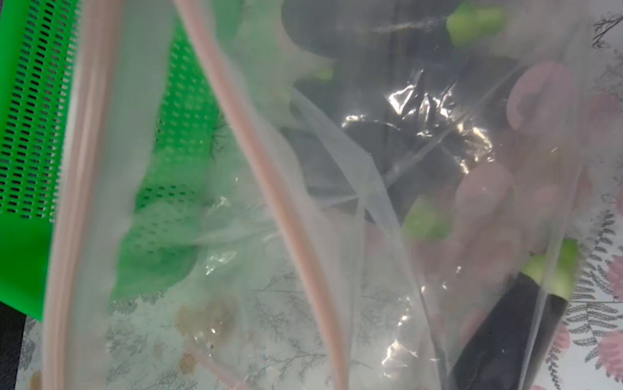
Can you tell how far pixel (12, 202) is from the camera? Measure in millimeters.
about 457 mm
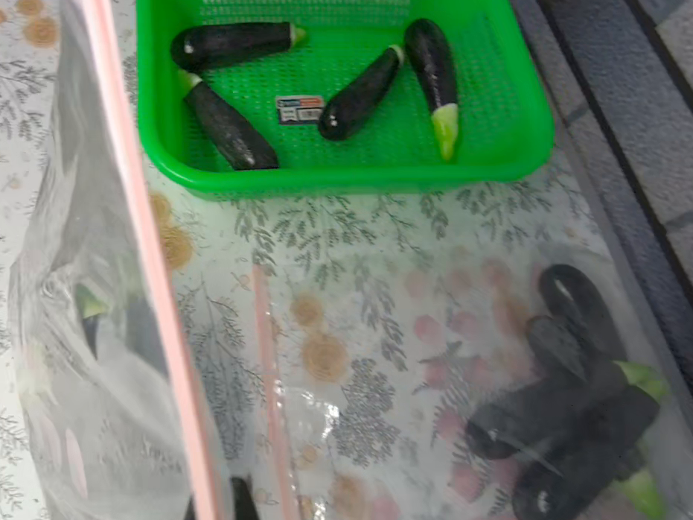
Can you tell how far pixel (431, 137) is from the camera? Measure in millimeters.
about 588 mm
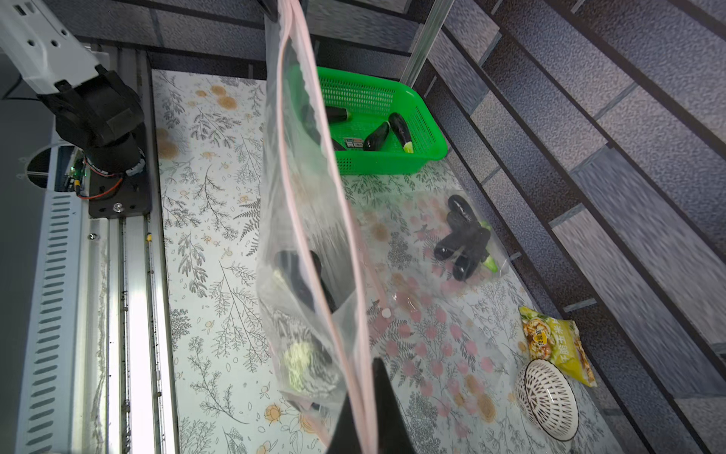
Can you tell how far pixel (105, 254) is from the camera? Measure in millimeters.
about 362 mm
